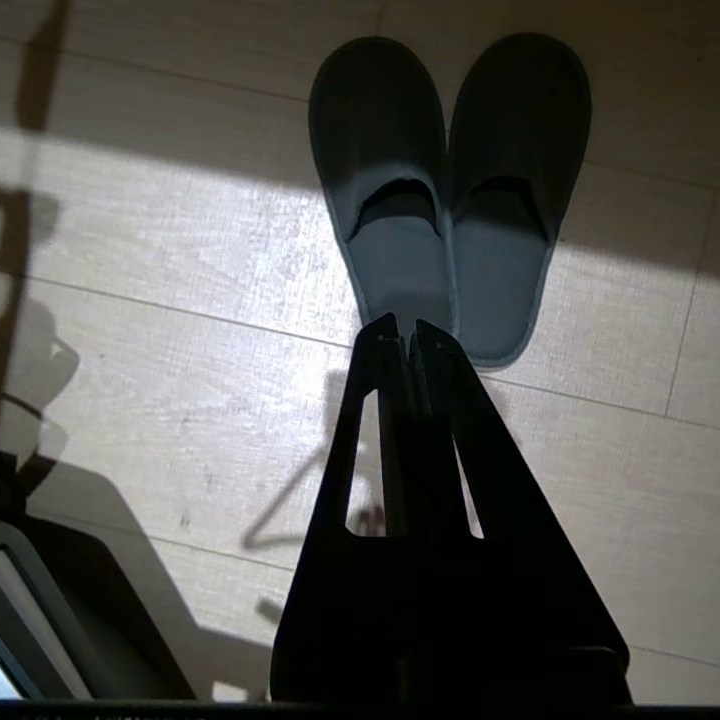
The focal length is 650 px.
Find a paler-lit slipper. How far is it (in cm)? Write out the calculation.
Pixel: (524, 106)
Edge pixels: (449, 186), (564, 213)
Size in pixels = √((564 - 449)² + (213 - 186)²) = 118 px
Physical size ≈ 9.8 cm
Depth = focal length × physical size / size in pixels = 650 × 9.8 / 118 = 54.0 cm
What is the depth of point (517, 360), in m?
0.55
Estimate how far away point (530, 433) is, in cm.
54.4
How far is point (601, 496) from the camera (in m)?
0.54
